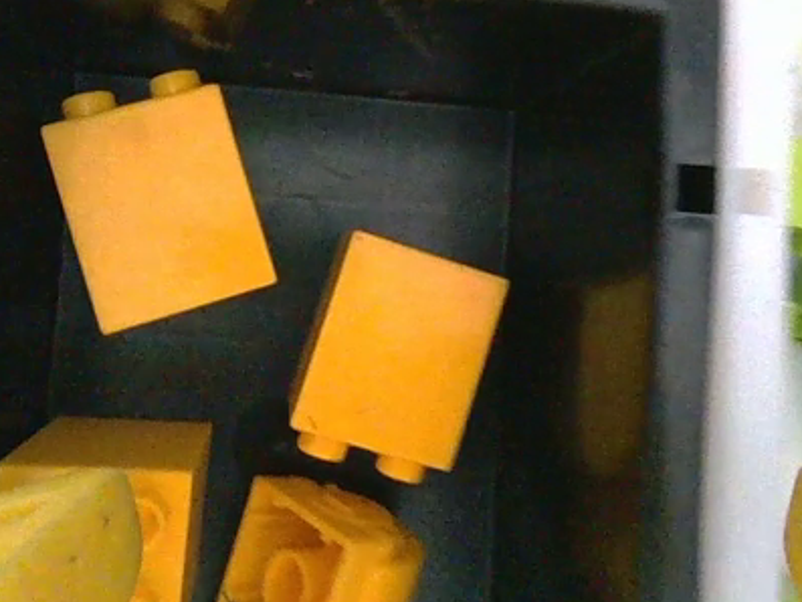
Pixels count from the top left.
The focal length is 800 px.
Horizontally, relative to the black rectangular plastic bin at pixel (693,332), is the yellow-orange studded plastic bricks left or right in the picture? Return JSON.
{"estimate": "left"}
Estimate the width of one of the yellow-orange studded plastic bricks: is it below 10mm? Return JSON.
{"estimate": false}
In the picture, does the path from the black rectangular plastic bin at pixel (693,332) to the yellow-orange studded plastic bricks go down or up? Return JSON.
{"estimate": "up"}
